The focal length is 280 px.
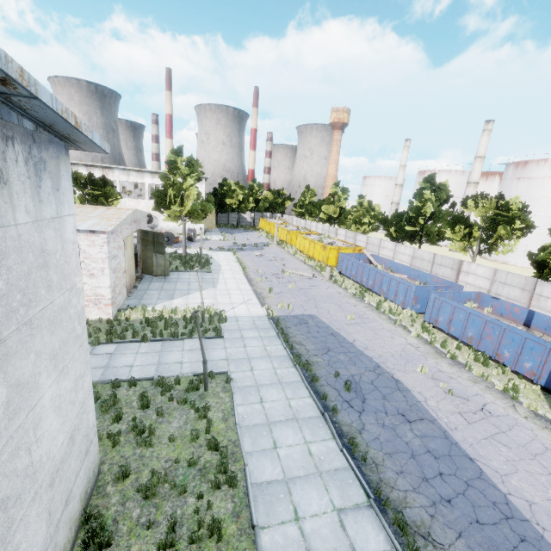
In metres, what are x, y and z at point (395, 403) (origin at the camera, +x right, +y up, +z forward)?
(4.77, -5.08, 10.95)

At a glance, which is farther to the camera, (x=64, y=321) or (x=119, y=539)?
(x=119, y=539)

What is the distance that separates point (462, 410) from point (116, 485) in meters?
12.0

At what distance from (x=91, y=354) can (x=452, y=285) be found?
24376 millimetres

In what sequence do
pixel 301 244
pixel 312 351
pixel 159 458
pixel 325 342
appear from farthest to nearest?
pixel 301 244
pixel 325 342
pixel 312 351
pixel 159 458

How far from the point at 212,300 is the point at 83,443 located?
45.2 feet

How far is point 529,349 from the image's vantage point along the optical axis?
13.1 metres

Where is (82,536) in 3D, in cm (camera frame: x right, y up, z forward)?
(-416, -563, 593)

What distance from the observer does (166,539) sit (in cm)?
578

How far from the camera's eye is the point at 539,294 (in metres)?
18.5

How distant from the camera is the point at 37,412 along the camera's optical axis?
14.2ft

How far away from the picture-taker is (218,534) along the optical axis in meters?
6.09

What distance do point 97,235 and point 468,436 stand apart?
1840 cm

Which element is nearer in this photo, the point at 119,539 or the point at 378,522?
the point at 119,539

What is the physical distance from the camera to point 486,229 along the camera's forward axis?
26.8 m

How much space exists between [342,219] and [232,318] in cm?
3953

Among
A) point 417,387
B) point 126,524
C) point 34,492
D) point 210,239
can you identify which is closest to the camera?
point 34,492

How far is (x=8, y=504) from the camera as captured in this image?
3684 millimetres

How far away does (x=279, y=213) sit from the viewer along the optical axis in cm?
7456

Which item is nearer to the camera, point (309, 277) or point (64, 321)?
point (64, 321)

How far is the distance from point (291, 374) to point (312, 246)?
26.9 metres

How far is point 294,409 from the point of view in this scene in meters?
10.1

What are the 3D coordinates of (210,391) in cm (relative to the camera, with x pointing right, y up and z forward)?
(-251, -448, 1066)
